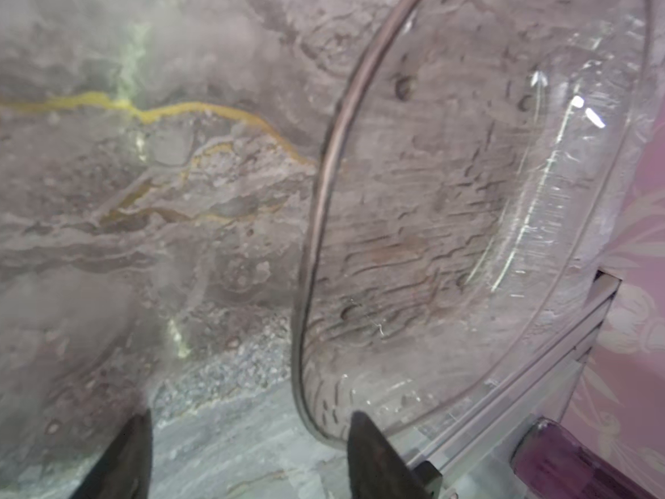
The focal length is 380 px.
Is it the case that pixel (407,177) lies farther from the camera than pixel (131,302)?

yes

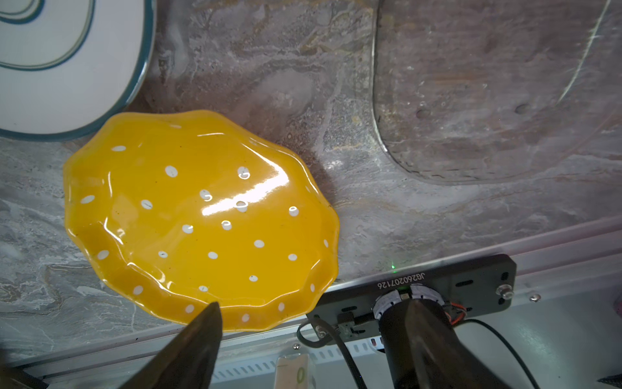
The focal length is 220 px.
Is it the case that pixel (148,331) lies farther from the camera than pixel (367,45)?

yes

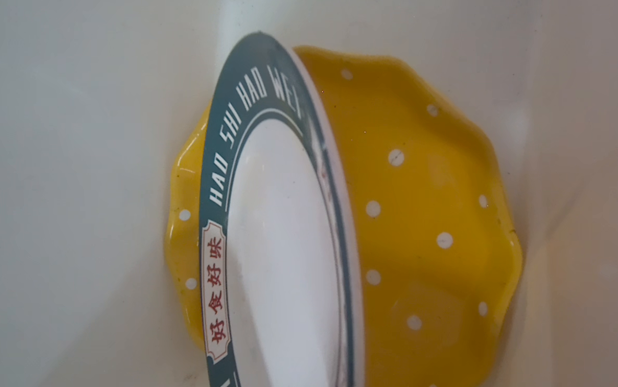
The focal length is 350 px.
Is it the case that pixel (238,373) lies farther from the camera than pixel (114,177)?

no

